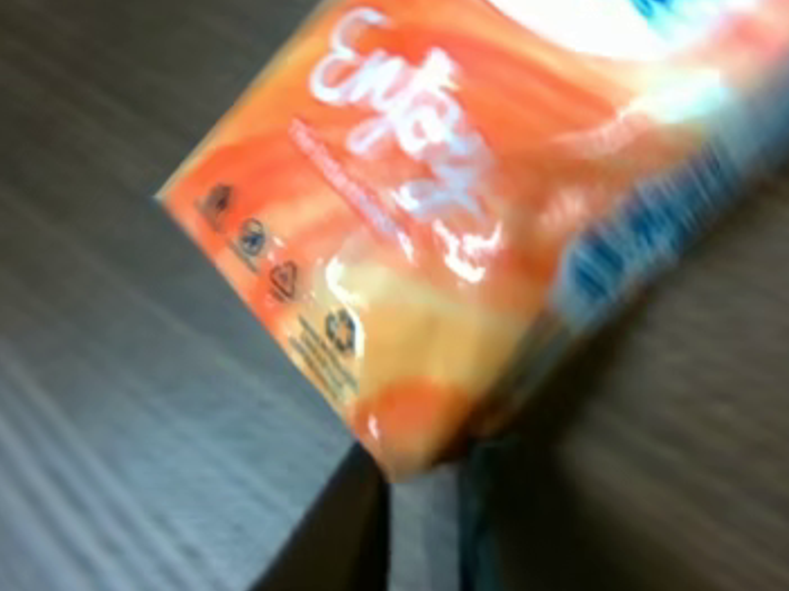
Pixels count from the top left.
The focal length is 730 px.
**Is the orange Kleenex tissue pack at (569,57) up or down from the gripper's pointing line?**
You'd move up.

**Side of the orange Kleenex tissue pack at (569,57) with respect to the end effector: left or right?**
Right!

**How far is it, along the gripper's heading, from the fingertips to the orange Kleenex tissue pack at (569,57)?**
Still 0.7 centimetres.

